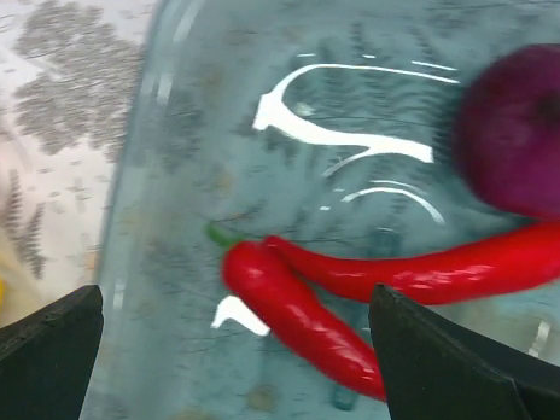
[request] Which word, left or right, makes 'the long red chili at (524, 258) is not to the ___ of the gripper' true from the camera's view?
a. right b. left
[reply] b
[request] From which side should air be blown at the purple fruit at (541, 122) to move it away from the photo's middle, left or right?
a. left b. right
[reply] a
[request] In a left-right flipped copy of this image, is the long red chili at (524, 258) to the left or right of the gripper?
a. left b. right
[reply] a
